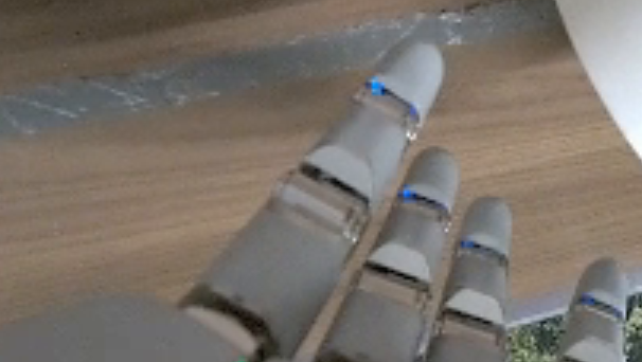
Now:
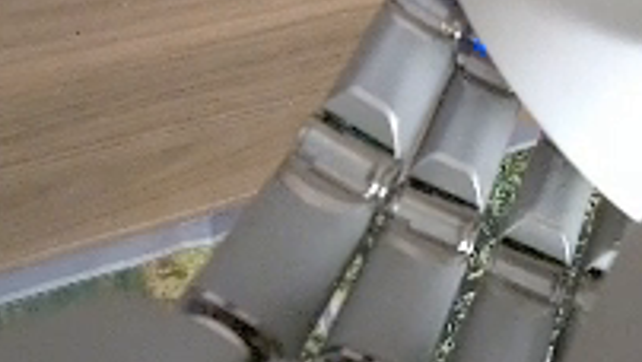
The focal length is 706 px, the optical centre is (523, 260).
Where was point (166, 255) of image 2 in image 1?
out of view
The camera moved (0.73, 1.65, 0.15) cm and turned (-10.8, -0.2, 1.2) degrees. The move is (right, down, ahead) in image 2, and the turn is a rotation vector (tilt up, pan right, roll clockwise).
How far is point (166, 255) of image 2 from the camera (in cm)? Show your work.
In image 1: out of view, so can't triangulate
Depth by eye ≈ 42.2 cm
